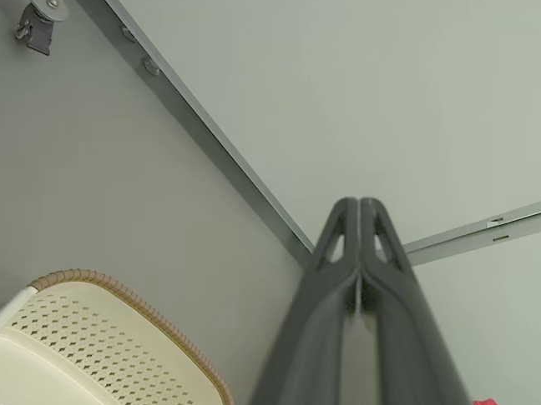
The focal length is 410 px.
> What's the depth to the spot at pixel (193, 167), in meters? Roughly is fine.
Roughly 0.83 meters
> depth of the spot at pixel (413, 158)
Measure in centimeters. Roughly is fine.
Roughly 75 centimeters
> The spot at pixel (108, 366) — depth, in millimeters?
Roughly 520 millimeters
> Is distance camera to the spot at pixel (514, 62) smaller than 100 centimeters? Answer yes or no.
Yes
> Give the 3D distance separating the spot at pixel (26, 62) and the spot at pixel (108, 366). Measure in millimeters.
Roughly 431 millimeters
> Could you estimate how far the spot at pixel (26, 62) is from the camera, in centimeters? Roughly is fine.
Roughly 62 centimeters
